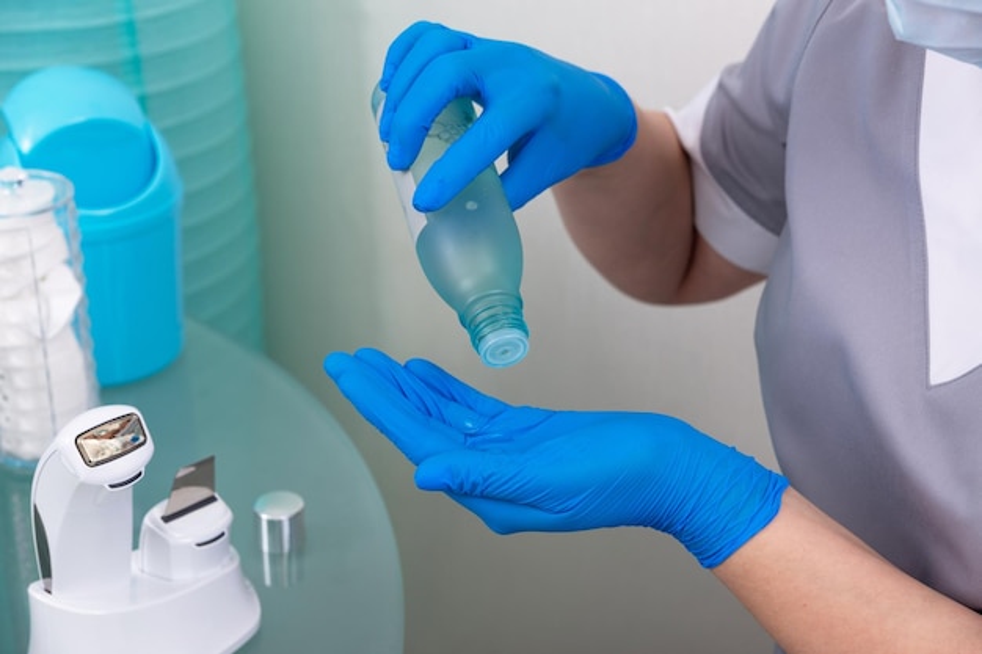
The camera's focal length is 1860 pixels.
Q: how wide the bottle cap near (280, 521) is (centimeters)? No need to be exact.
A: Best guess: 2 centimeters.
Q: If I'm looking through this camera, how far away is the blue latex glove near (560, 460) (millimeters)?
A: It's 864 millimeters away.
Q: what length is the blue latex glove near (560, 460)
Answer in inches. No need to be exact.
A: I'd say 9 inches.
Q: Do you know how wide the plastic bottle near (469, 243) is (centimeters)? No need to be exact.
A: 5 centimeters
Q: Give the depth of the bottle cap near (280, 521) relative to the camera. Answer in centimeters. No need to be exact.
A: Looks like 93 centimeters.
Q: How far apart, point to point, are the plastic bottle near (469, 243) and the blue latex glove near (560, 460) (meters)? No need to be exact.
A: Approximately 0.11 meters.
